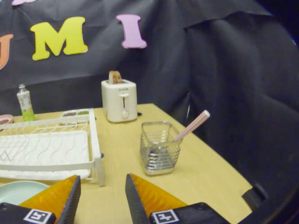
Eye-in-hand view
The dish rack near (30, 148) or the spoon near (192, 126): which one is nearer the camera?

the spoon

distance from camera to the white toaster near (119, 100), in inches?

Close to 20.8 inches.

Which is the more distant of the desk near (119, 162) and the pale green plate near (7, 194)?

The desk sits farther back.

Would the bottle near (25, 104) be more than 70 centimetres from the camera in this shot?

no

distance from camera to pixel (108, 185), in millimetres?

About 228 millimetres from the camera.

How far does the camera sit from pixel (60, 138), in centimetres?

Close to 37.7 centimetres.

